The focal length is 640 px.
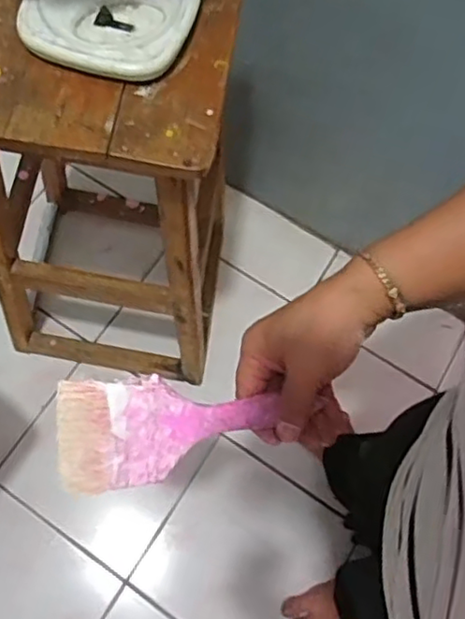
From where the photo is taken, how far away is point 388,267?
402 millimetres

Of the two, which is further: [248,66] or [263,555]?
[263,555]

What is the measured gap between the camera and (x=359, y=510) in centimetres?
107.2

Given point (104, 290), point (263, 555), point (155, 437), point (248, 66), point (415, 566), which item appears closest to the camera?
point (415, 566)

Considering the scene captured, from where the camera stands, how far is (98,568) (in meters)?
1.070

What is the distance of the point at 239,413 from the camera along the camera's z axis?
1.455 ft

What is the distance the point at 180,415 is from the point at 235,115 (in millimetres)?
821

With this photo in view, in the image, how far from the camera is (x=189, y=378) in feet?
3.791

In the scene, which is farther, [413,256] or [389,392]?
[389,392]

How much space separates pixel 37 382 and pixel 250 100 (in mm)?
627

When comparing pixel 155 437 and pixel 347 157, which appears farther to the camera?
pixel 347 157

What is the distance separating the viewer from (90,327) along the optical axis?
1187 millimetres

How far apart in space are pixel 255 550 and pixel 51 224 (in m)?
0.707

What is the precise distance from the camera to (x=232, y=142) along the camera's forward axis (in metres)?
1.191

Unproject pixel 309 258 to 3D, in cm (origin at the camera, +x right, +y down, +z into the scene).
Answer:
(15.9, -10.7, 133.5)

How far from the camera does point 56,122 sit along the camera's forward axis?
1.844 ft

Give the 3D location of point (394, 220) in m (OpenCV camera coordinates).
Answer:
(0.285, -0.159, 1.140)

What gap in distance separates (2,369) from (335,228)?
0.682m

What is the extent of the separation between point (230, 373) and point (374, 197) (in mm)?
417

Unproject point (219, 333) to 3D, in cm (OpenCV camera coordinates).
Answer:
(-2.6, 4.5, 123.4)

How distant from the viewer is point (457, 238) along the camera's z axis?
392 mm

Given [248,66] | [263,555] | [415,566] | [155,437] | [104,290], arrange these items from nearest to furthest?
[415,566]
[155,437]
[104,290]
[248,66]
[263,555]

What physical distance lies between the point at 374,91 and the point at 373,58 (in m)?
0.059
